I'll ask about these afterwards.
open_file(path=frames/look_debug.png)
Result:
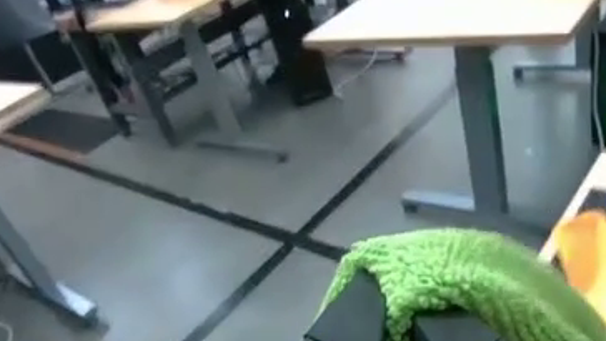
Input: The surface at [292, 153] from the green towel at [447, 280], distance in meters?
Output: It's about 2.70 m.
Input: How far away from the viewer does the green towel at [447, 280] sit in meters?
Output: Somewhere near 0.09 m.
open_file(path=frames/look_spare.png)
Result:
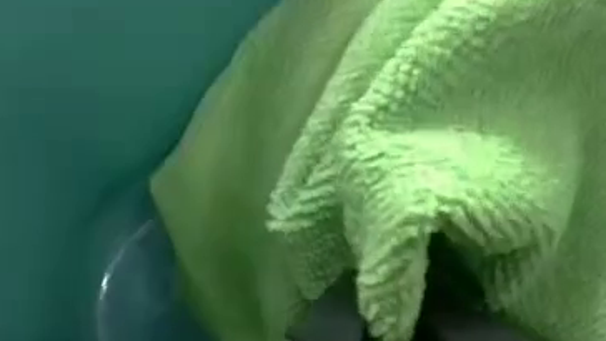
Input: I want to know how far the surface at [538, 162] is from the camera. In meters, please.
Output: Somewhere near 0.09 m.
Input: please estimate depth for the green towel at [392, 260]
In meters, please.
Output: About 0.08 m from the camera.
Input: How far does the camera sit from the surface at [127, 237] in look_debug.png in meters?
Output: Somewhere near 2.60 m.
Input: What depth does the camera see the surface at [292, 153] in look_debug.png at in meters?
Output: It's about 2.78 m away.
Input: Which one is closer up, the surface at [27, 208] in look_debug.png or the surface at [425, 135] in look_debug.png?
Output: The surface at [425, 135] in look_debug.png is in front.
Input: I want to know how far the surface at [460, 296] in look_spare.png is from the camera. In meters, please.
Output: Close to 0.09 m.
